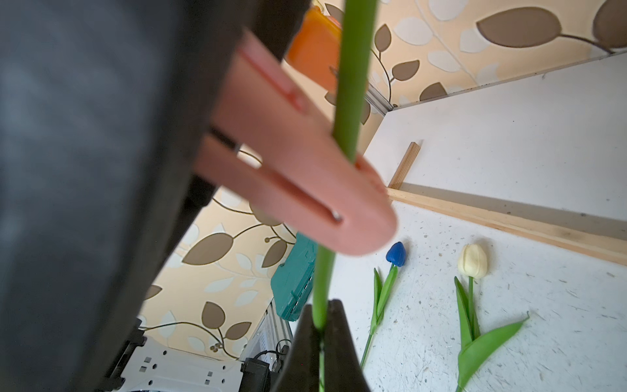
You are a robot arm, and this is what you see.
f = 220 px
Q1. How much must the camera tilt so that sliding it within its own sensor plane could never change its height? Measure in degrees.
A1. 68 deg

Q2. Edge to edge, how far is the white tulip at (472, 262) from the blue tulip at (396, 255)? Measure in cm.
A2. 11 cm

